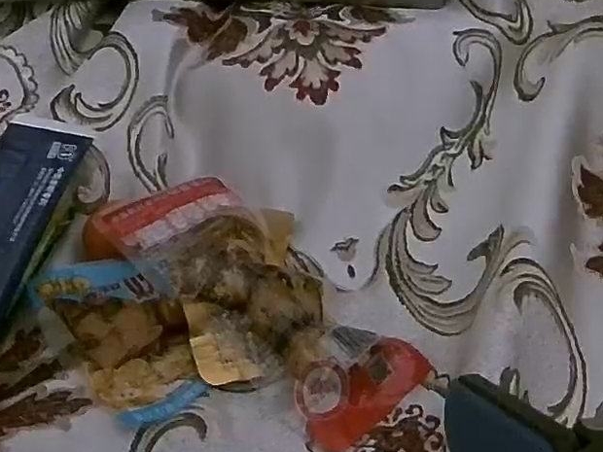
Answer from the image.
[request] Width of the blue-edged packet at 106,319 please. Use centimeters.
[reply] 4.7
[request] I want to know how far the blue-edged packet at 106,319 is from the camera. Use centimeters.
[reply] 29.4
